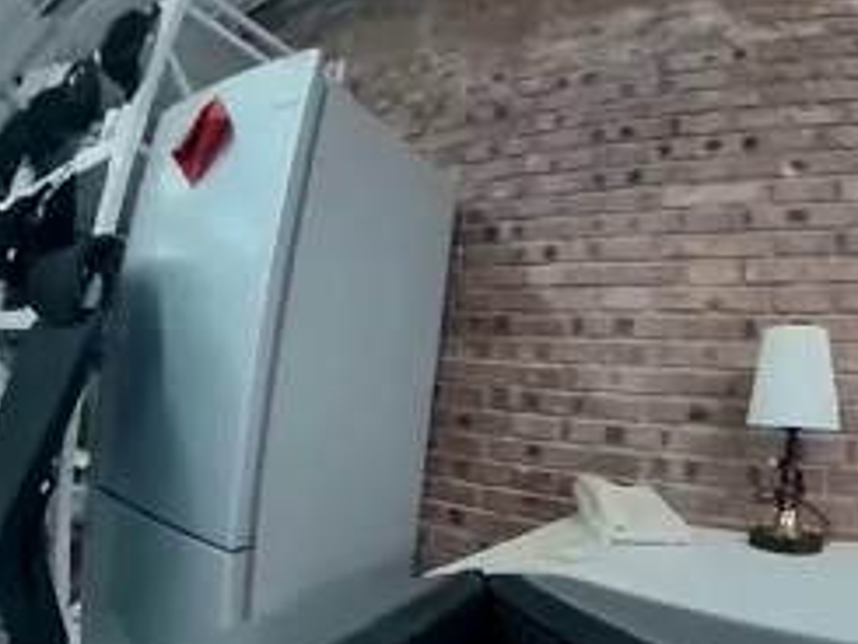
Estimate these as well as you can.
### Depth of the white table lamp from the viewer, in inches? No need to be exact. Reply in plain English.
From the look of it, the white table lamp is 31 inches from the camera.

